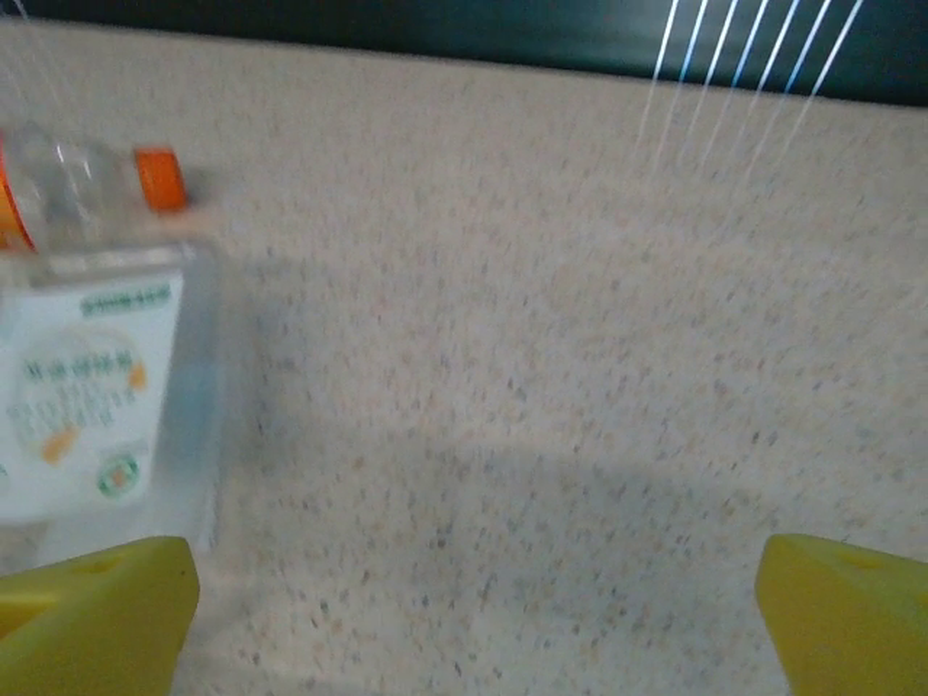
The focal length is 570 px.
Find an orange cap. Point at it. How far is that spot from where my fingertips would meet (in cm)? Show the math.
Where the fingertips would meet: at (474, 564), depth ≈ 9.3 cm
Orange cap: at (160, 170), depth ≈ 28.4 cm
Ahead = object depth - fingertip depth = 28.4 - 9.3 = 19.1 cm
Right of the fingertips ≈ -15.6 cm
Down from the fingertips ≈ -12.7 cm
Distance = sqrt(ahead^2 + right^2 + down^2) = sqrt(19.1^2 + (-15.6)^2 + (-12.7)^2) = 27.7 cm
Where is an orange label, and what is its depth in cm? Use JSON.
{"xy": [15, 239], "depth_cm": 26.3}
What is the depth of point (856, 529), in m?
0.200
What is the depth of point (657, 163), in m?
0.335
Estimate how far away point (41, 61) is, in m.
0.410
